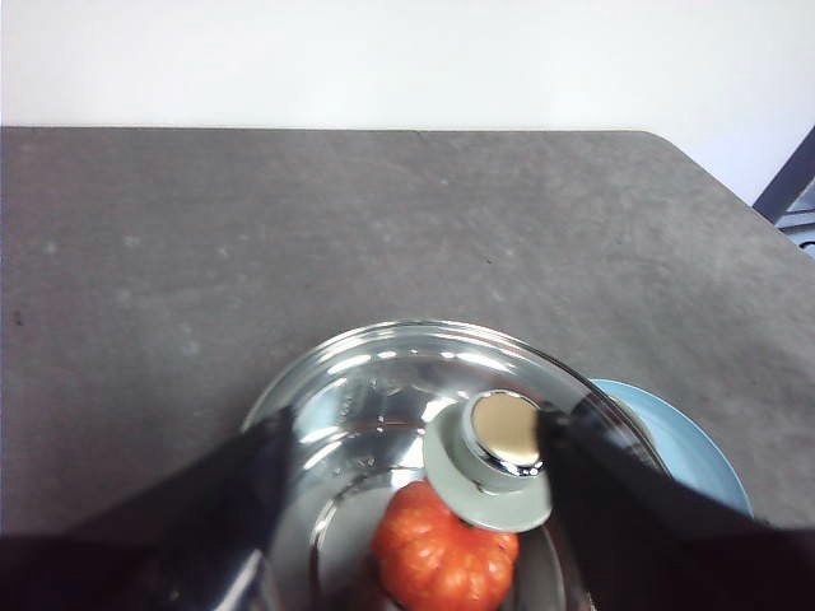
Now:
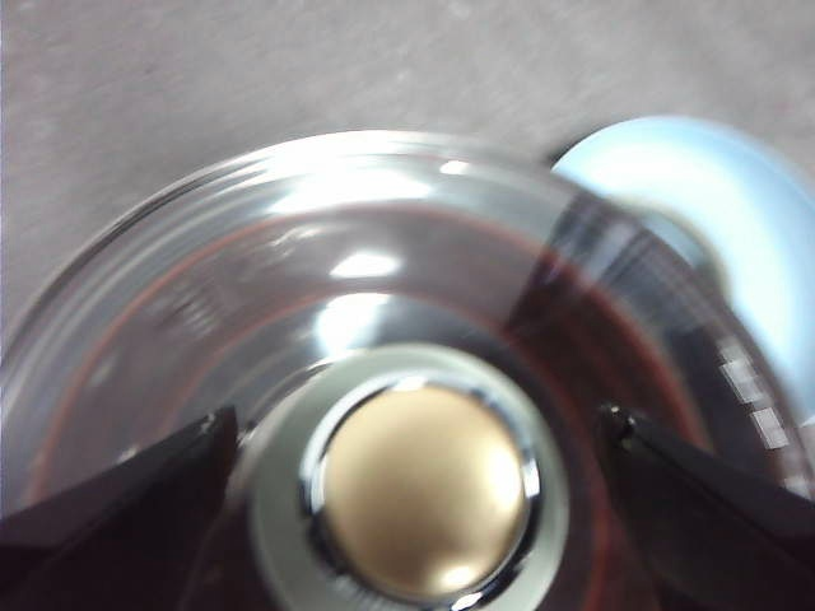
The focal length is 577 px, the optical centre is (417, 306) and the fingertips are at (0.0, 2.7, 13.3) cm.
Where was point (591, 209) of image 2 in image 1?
[594, 396]
